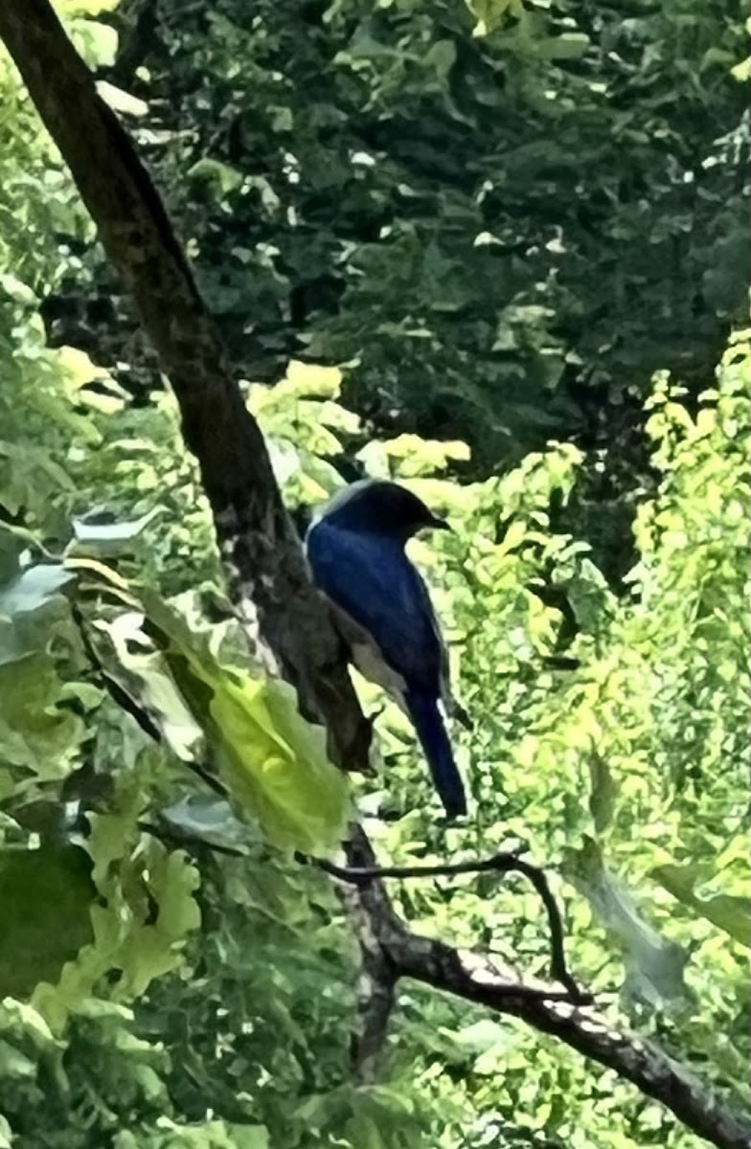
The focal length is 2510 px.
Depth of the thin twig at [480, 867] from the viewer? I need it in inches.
The camera is separated from the thin twig at [480, 867] by 40.8 inches.
